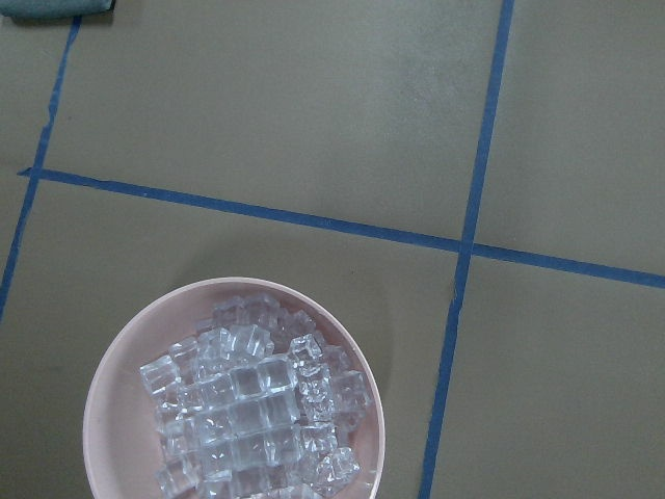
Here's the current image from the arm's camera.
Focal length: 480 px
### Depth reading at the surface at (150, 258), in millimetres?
433 millimetres.

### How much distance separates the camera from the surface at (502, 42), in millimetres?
421 millimetres.

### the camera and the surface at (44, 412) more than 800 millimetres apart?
No.

